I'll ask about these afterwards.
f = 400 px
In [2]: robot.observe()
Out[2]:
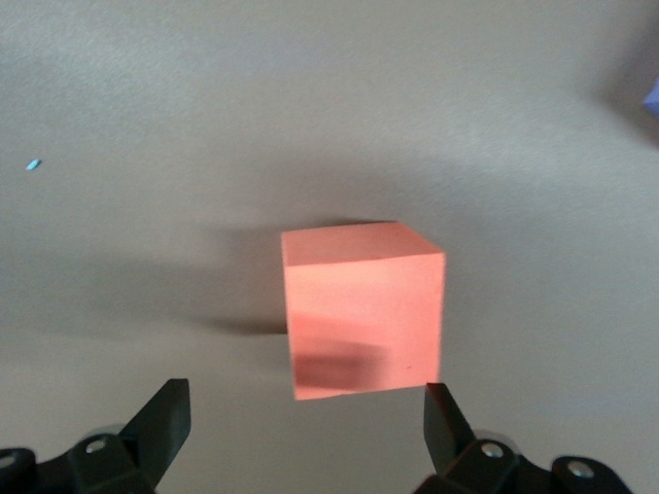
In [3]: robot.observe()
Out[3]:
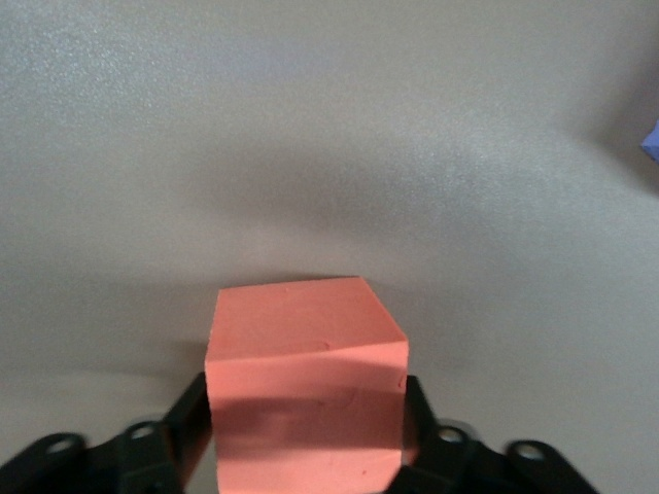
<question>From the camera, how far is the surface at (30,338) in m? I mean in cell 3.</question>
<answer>0.161</answer>
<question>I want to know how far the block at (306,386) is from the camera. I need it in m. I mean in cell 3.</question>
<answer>0.123</answer>
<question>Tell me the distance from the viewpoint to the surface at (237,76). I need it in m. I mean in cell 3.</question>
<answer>0.148</answer>
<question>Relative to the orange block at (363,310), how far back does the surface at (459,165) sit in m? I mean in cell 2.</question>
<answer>0.051</answer>
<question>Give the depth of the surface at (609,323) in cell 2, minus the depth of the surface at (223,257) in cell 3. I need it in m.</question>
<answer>0.086</answer>
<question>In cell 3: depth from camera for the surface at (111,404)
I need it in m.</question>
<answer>0.176</answer>
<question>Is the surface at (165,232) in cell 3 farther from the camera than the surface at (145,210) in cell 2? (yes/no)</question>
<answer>no</answer>
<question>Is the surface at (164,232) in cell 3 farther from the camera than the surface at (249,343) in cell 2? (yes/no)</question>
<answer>no</answer>
